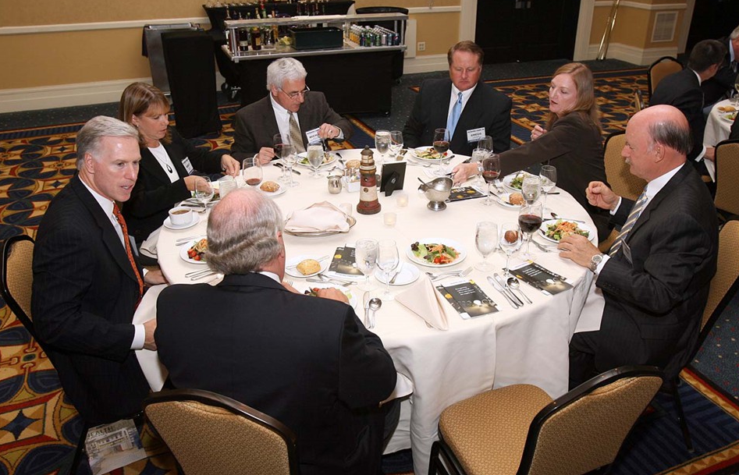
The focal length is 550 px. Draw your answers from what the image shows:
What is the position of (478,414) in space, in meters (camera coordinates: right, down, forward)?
(0.40, 0.65, 2.02)

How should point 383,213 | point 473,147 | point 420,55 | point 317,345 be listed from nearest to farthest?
point 317,345
point 383,213
point 473,147
point 420,55

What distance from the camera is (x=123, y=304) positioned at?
2.27 metres

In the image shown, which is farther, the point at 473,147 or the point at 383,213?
the point at 473,147

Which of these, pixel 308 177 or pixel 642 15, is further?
pixel 642 15

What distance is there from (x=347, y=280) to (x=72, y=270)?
3.26 feet

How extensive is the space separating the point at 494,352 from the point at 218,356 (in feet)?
3.32

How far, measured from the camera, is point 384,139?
328 centimetres

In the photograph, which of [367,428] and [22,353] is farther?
[22,353]

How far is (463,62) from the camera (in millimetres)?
3852

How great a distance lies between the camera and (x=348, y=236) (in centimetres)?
251

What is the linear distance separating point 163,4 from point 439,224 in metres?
6.86

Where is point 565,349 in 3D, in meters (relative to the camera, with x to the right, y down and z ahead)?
(0.77, 0.44, 2.17)

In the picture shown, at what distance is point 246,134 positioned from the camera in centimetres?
383

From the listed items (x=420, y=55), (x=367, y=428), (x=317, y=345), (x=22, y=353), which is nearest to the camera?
(x=317, y=345)

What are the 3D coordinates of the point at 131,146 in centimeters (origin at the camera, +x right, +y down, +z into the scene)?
(-96, -37, 226)

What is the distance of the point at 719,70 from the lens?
547 centimetres

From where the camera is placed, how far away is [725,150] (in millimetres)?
3495

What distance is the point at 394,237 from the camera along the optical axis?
249cm

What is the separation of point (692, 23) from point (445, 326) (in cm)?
1156

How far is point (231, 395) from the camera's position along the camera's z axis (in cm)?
154

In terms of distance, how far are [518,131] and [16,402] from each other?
5.74 meters

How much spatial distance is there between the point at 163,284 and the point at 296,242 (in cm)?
67
